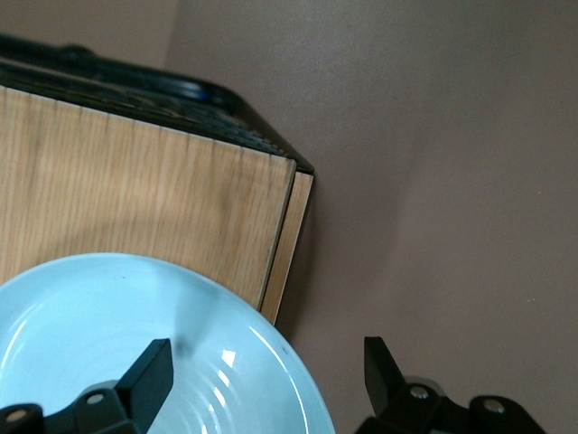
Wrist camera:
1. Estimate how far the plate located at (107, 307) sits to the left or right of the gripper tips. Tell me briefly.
Roughly 7.0 cm left.
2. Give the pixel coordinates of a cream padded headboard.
I don't see the cream padded headboard anywhere in the frame.
